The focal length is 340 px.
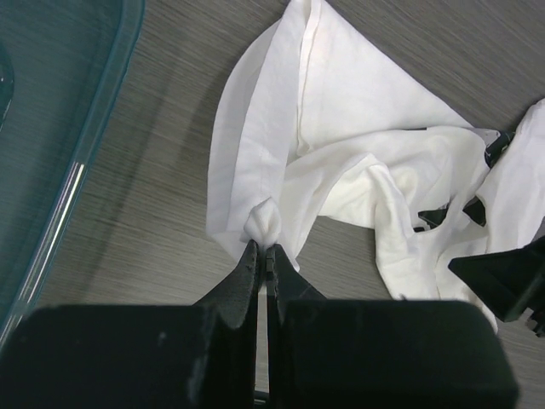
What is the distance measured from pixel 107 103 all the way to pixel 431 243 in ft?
1.132

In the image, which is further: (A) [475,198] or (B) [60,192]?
(A) [475,198]

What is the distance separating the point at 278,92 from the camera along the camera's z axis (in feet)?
0.825

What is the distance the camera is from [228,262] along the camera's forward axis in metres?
0.315

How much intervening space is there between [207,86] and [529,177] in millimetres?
428

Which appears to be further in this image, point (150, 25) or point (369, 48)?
point (369, 48)

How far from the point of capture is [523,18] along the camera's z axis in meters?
0.407

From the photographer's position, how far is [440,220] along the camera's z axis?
382 mm

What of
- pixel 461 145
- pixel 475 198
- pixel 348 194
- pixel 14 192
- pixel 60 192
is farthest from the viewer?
pixel 475 198

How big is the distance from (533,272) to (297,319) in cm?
32.0

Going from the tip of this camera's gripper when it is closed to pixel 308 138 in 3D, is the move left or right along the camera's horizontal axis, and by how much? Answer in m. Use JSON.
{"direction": "right", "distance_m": 0.038}

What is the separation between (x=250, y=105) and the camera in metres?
0.221

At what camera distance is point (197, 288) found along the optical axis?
307 mm

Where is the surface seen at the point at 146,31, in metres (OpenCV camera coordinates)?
(-0.103, -0.142, 0.270)

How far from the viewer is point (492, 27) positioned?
393 millimetres

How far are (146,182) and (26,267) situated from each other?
111 mm

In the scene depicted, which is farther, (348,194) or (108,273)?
(348,194)

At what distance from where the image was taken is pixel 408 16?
0.352m

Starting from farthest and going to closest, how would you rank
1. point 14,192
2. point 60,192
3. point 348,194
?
point 348,194
point 14,192
point 60,192

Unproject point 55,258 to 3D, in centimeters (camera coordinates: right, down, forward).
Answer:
(-17.4, 4.2, 26.5)

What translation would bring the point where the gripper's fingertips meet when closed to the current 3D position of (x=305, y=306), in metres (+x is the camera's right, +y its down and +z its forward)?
(0.007, -0.008, -0.114)

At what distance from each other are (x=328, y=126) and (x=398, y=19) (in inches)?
5.57

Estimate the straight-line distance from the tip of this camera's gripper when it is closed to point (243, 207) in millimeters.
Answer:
42

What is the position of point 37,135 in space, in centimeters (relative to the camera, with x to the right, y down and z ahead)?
(-18.0, -5.4, 25.1)

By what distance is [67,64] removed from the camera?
0.254 meters

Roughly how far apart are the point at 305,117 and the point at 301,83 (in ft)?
0.104

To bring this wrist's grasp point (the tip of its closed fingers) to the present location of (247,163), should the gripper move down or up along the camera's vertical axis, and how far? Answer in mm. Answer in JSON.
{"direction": "up", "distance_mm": 44}
